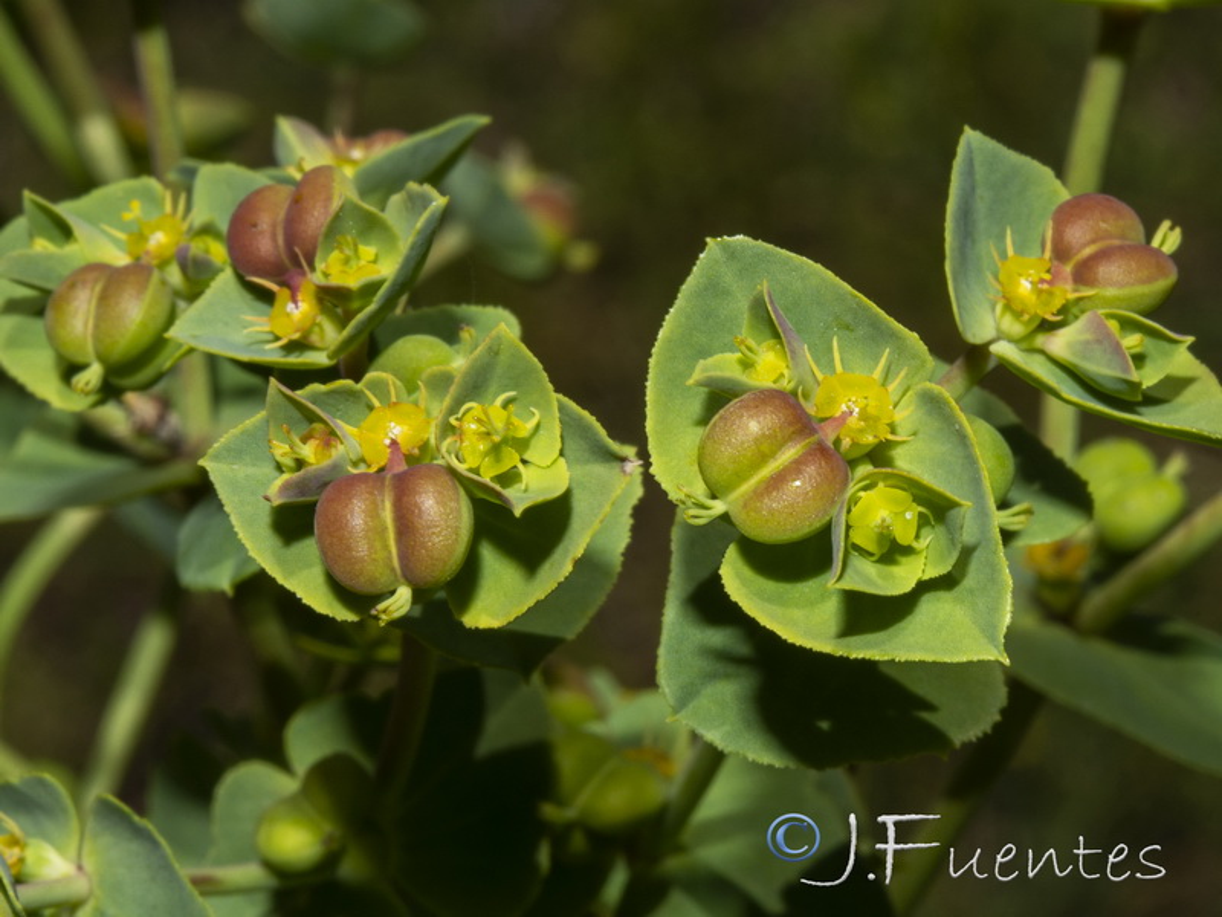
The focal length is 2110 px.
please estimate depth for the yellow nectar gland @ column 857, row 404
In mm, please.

~55 millimetres.

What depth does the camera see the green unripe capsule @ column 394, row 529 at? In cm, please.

~5.2 centimetres.

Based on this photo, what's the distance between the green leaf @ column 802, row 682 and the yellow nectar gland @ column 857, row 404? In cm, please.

~0.9 centimetres.

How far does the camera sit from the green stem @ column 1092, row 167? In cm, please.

~7.4 centimetres.

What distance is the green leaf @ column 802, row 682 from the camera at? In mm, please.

~59 millimetres.

